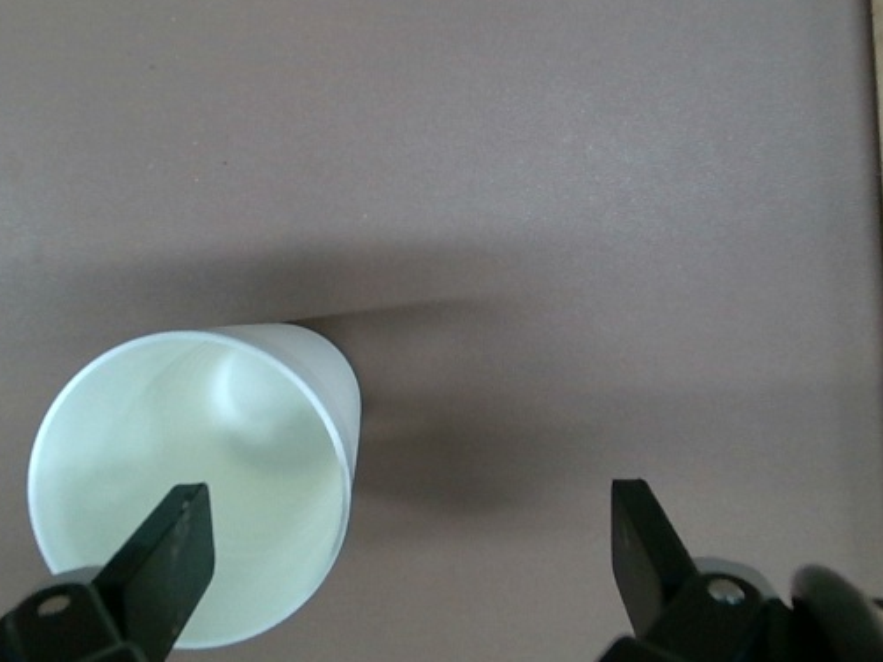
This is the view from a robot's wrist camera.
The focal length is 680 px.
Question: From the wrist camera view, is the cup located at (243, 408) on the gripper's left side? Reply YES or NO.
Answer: YES

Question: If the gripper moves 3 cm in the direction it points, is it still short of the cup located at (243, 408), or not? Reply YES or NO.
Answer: YES

